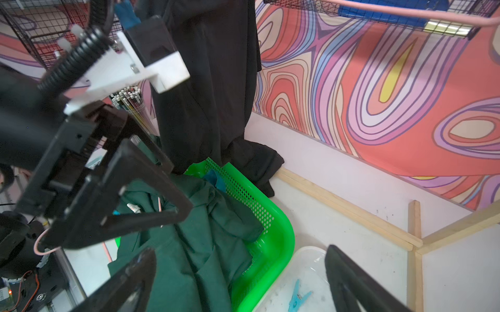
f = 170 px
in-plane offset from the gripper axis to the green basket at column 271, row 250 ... 63 mm right and 250 mm down
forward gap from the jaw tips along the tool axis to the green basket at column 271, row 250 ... 189 mm
